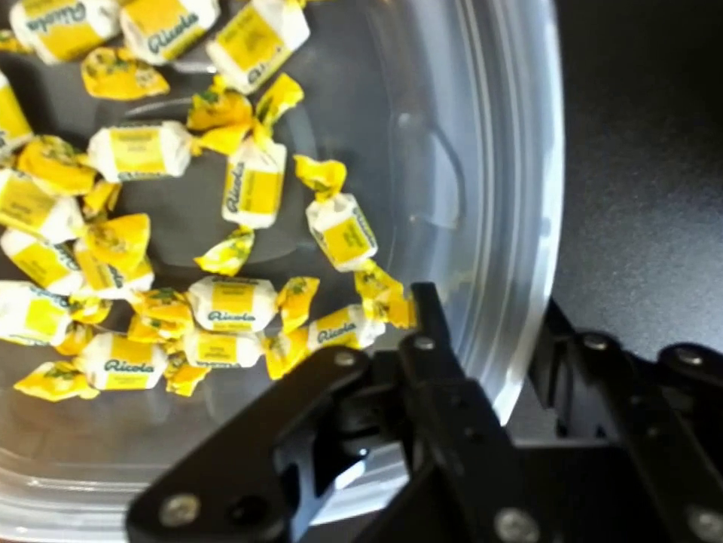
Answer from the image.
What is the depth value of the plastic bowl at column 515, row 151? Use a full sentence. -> The camera sees the plastic bowl at column 515, row 151 at a depth of 5.4 in.
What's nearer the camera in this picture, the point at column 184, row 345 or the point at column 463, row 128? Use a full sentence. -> Of the point at column 184, row 345 and the point at column 463, row 128, the camera is closer to the point at column 463, row 128.
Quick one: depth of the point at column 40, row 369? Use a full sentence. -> The picture puts the point at column 40, row 369 at a depth of 6.7 in.
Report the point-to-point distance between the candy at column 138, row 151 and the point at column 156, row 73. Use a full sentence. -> The candy at column 138, row 151 and the point at column 156, row 73 are 0.8 in apart.
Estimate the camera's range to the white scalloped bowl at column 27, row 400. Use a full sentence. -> I'd need a view that shows the white scalloped bowl, and this one doesn't.
